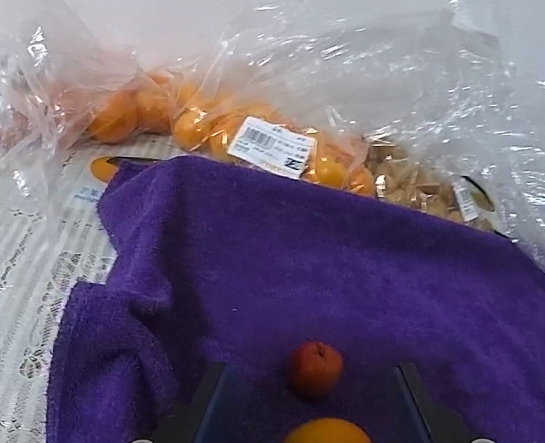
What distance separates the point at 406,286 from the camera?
242 mm

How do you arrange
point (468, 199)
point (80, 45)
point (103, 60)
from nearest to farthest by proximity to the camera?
point (80, 45), point (103, 60), point (468, 199)

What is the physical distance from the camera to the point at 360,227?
248 mm

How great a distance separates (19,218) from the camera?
0.191 metres

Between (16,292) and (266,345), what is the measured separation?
0.120m

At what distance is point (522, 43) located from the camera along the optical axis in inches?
13.54

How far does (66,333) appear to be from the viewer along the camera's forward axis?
10.1cm

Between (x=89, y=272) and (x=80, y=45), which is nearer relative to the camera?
(x=89, y=272)

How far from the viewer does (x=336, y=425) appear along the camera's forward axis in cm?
11.8

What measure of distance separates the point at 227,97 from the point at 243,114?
20 mm

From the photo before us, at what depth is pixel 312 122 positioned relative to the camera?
318mm

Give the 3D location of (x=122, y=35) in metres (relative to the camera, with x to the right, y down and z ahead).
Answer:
(-0.141, -0.176, 0.329)

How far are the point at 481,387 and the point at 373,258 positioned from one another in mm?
106

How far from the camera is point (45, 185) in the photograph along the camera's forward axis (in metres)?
0.211

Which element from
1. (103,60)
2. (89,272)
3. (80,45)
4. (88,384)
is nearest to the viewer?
(88,384)

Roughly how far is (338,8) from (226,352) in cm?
29.9

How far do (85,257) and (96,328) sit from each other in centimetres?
9.3

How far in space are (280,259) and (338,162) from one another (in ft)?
0.362

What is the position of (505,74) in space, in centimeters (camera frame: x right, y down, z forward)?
(21.9, -15.0, 32.3)

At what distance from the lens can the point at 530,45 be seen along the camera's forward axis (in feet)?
1.130

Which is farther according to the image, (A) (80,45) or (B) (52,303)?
(A) (80,45)

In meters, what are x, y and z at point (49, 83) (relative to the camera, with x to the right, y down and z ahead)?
(-0.138, -0.088, 0.211)
